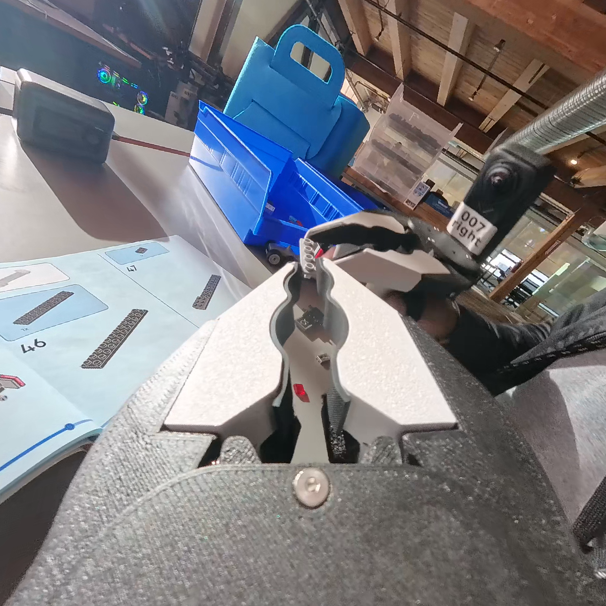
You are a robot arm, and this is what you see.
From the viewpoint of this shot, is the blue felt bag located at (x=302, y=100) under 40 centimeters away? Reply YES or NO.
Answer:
NO
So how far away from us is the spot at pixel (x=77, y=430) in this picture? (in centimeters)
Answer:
11.4 centimeters
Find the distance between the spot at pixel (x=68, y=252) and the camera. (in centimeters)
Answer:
21.7 centimeters
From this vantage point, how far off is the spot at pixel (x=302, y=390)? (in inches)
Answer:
9.2 inches
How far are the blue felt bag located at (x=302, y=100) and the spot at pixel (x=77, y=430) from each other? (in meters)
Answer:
0.773 meters
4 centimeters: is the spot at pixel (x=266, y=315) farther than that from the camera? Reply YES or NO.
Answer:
YES
